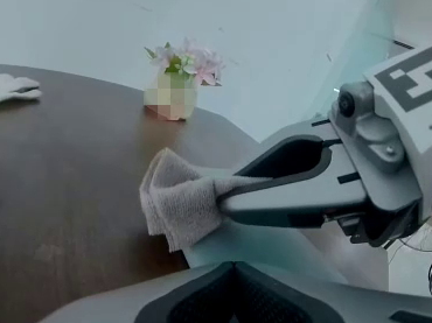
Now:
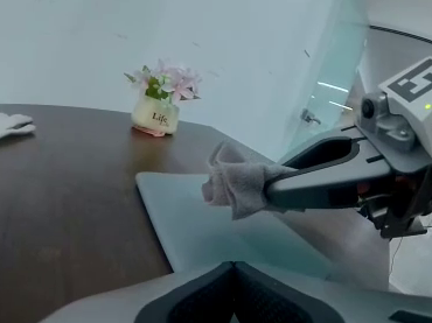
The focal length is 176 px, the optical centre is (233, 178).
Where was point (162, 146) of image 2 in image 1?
[175, 131]
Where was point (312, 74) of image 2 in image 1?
[331, 79]
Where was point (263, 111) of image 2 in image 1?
[277, 109]
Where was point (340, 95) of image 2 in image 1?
hidden
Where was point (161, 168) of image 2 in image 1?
hidden
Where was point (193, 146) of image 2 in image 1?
[206, 135]
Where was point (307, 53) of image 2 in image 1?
[330, 57]
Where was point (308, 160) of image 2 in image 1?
moved
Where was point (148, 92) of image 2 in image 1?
[168, 71]
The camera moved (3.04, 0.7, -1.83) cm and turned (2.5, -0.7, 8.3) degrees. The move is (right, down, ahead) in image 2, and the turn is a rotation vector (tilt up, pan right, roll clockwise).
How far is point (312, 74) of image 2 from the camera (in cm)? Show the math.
In image 1: (331, 79)
Lens distortion: too large to triangulate
Depth by eye ≈ 114.6 cm
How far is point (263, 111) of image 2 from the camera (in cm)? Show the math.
In image 1: (277, 109)
Lens distortion: too large to triangulate
Depth by eye ≈ 101.9 cm
